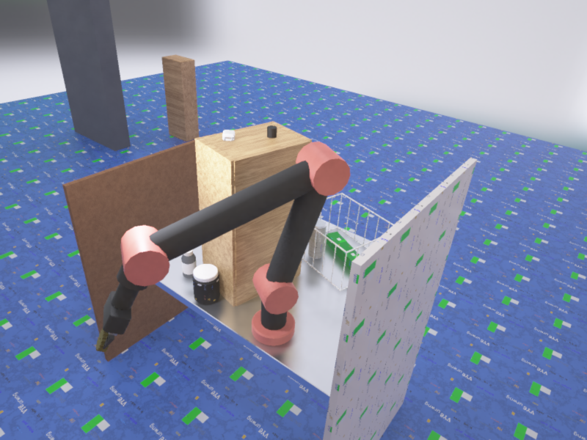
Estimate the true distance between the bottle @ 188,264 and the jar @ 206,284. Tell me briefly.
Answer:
They're about 0.5 feet apart.
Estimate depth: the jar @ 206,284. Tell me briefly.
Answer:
It's roughly 4.1 feet from the lens.
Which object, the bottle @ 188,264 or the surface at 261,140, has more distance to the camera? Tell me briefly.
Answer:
The more distant is the bottle @ 188,264.
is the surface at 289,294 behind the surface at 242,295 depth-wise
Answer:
No
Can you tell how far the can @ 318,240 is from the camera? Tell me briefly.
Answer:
It's about 4.8 feet away.
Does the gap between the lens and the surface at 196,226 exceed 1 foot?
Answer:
Yes
